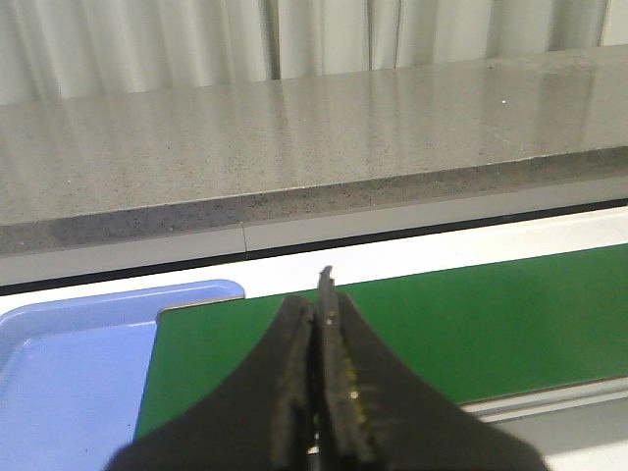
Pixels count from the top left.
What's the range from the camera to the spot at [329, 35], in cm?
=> 115.2cm
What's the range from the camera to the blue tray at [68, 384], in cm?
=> 45.6cm
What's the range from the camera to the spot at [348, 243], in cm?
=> 64.6cm
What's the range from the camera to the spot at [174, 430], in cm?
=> 6.4cm
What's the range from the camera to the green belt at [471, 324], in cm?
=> 39.5cm
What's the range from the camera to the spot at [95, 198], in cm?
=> 60.1cm
